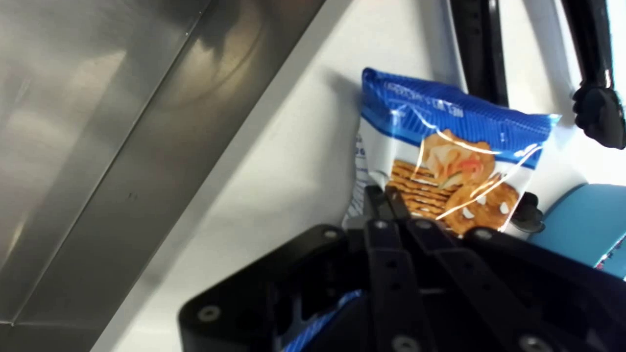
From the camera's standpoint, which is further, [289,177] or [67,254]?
[67,254]

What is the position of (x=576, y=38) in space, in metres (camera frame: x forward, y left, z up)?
(0.214, -0.157, 0.082)

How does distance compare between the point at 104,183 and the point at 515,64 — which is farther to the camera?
the point at 104,183

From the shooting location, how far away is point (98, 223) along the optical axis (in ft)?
1.07

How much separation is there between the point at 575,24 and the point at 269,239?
0.699 feet

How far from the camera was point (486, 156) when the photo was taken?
161 millimetres

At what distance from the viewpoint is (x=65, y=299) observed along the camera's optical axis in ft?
1.14

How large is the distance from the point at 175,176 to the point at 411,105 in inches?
9.73

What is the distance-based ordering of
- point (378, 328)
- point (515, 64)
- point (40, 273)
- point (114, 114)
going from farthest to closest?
point (40, 273) → point (114, 114) → point (515, 64) → point (378, 328)

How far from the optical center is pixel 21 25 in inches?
9.60

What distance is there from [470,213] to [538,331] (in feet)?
0.34

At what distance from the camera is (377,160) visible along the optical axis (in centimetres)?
16.1

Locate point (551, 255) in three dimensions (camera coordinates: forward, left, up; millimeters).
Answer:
(109, -73, -24)

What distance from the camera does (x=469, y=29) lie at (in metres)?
0.16

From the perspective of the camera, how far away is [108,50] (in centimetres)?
27.3

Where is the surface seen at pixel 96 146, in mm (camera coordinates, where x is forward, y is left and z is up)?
(298, 178, 25)

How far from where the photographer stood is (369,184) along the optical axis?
170 mm

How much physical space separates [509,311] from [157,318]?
6.86 inches

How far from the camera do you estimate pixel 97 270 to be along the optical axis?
1.136 feet

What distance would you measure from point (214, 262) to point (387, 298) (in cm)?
12.8

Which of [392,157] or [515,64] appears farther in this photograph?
[515,64]

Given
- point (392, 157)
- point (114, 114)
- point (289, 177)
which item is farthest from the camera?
point (114, 114)

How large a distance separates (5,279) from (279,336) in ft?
1.13
